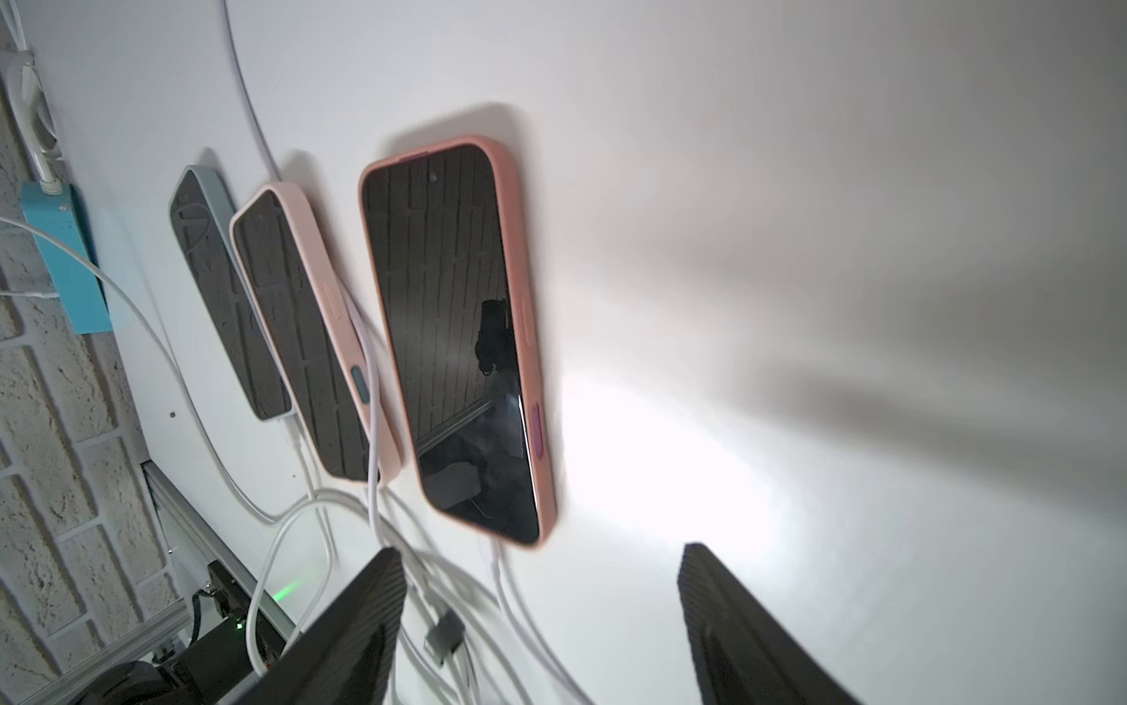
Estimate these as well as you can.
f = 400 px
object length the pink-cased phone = 0.145 meters.
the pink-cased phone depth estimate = 0.154 meters.
